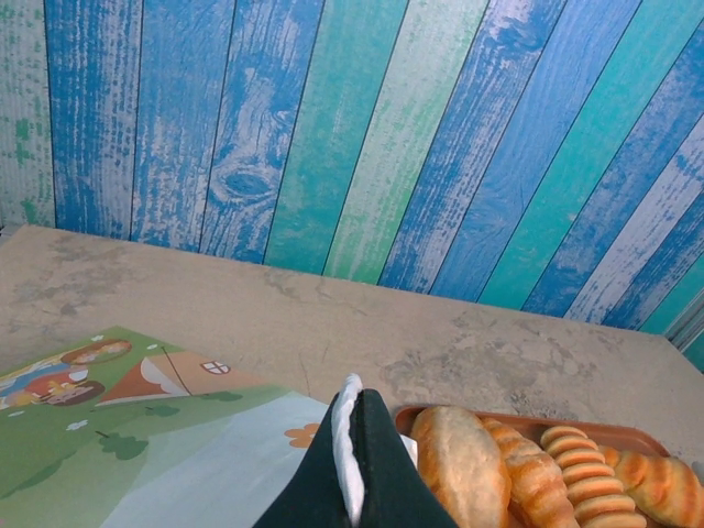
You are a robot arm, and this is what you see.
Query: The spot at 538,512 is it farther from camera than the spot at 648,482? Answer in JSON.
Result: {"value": false}
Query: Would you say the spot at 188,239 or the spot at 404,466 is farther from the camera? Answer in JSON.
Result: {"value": "spot at 188,239"}
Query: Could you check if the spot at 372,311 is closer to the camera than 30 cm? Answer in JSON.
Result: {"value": false}
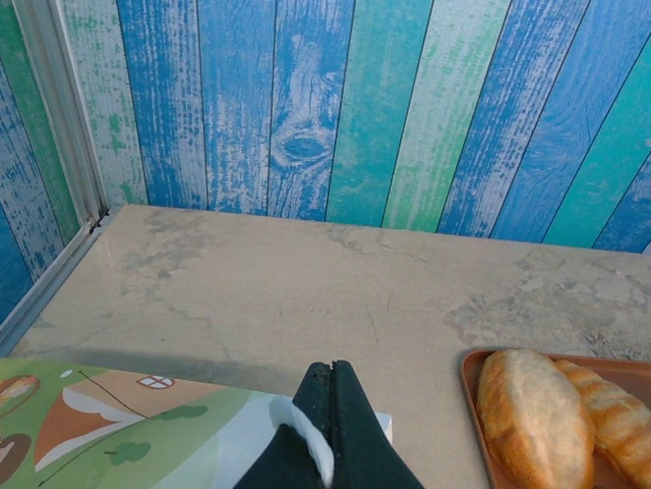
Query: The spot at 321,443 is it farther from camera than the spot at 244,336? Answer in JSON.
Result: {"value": false}
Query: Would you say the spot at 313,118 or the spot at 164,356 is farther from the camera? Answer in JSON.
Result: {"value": "spot at 313,118"}
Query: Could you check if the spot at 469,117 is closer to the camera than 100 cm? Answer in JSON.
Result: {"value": true}
